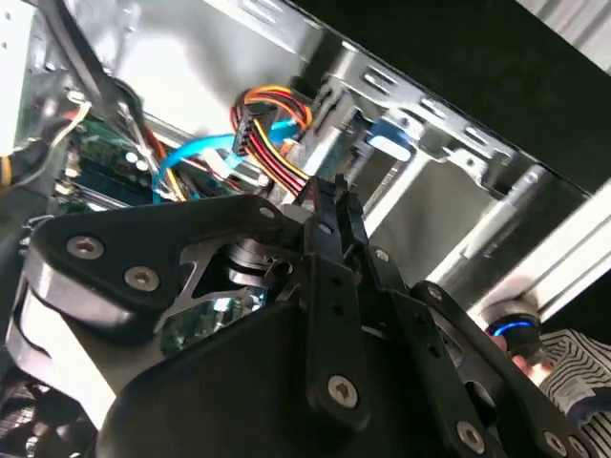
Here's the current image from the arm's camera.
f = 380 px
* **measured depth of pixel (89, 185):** 29.1 cm
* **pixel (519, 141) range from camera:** 14.2 cm
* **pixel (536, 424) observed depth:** 8.1 cm
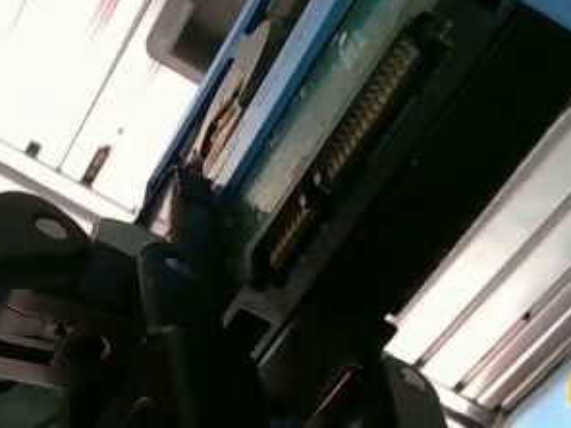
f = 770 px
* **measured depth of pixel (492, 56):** 10.6 cm
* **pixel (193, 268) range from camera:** 12.1 cm
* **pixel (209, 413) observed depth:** 8.4 cm
